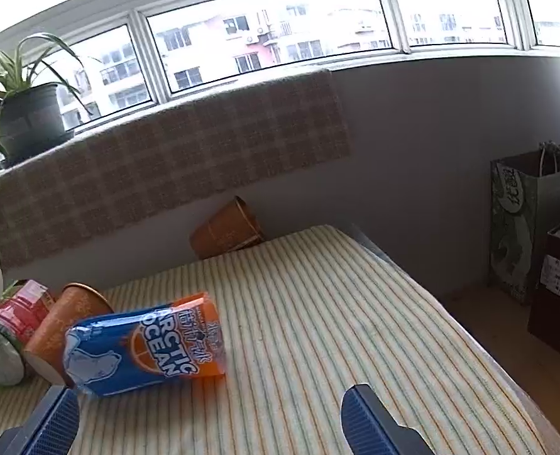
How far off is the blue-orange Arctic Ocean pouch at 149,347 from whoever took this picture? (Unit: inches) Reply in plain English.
I'd say 10.0 in.

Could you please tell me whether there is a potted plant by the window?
Yes, there is.

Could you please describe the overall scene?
A table with a striped covering stands in front of a row of windows, with pale buildings visible outside. Several items lie toward the left of the table, including a blue and orange Arctic Ocean package and brown cups on their sides. Some bags or boxes are on the right, and the two dark gripper fingers show at the bottom edge.

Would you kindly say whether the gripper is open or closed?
It is open.

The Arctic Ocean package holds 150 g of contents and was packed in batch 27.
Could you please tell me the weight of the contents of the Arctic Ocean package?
The package holds 150 g of contents.

